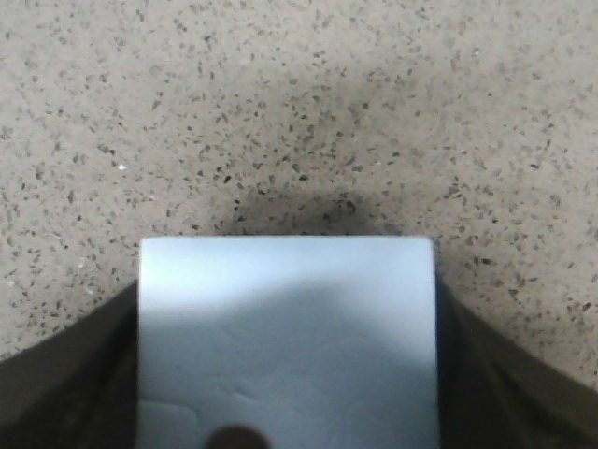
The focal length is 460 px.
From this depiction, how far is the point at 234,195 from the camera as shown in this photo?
0.15 metres

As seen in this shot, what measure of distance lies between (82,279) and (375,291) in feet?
0.34

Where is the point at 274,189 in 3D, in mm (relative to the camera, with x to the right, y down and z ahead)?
(-9, -5, 152)

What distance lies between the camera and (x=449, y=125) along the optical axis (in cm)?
15.4

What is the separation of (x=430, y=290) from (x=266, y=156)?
0.08m

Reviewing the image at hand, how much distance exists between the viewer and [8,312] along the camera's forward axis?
0.15m

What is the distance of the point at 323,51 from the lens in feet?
0.52

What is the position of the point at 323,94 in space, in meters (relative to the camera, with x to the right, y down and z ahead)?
(0.008, -0.037, 0.156)

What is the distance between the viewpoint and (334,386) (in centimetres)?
8.8

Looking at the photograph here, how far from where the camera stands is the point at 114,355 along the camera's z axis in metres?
0.08

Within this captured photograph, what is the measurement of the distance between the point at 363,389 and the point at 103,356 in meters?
0.05

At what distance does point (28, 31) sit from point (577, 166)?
192 millimetres

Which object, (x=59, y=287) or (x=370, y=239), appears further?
(x=59, y=287)

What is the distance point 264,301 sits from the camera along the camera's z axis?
0.295ft

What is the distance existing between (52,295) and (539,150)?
0.544 feet

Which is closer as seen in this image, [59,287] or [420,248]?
[420,248]

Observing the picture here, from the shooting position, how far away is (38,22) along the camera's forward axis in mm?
162

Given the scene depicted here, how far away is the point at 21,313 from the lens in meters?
0.15

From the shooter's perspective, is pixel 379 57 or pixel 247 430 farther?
pixel 379 57

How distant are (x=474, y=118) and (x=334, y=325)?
3.86 inches

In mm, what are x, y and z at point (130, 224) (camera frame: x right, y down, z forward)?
(-56, 7, 152)
